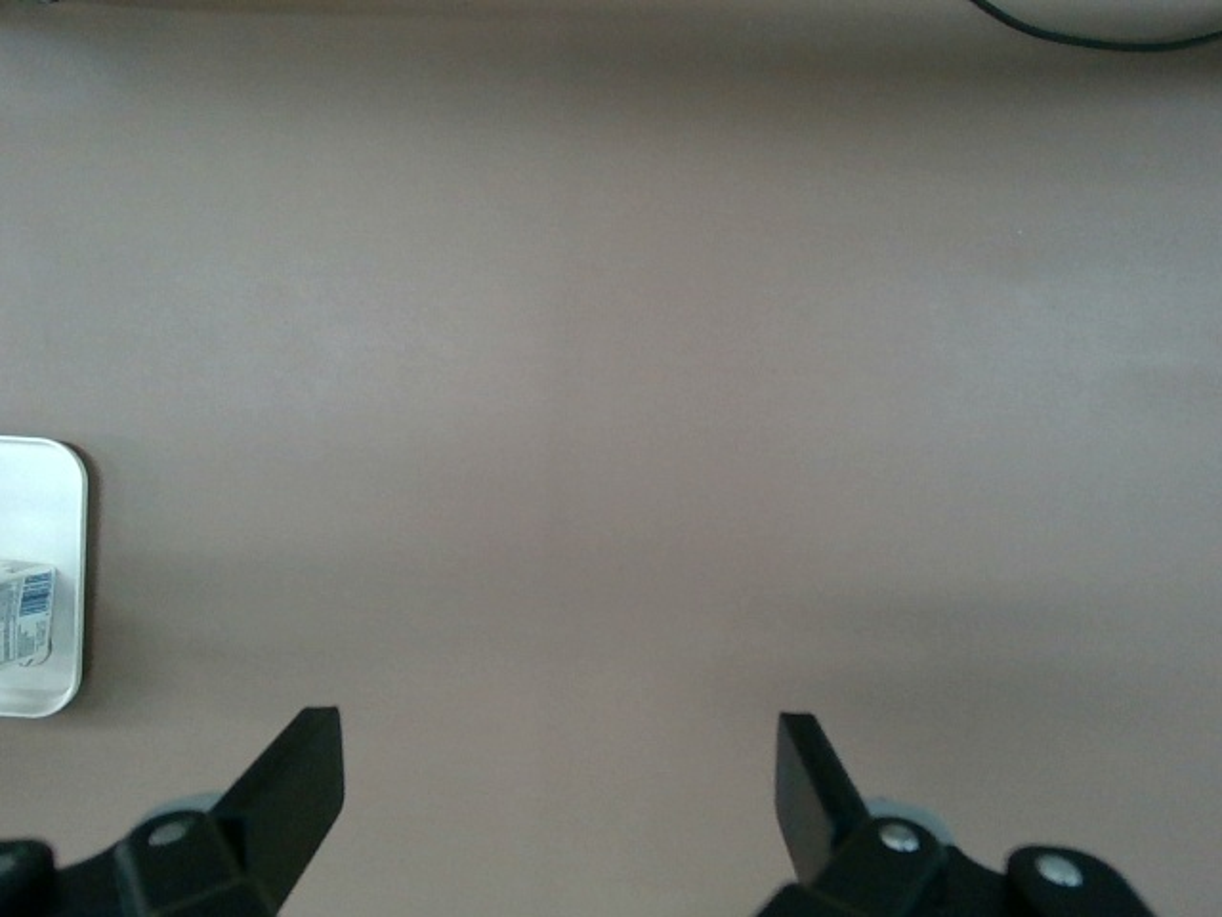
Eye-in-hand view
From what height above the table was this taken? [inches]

22.4

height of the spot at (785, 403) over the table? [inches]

0.0

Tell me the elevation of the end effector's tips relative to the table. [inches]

16.1

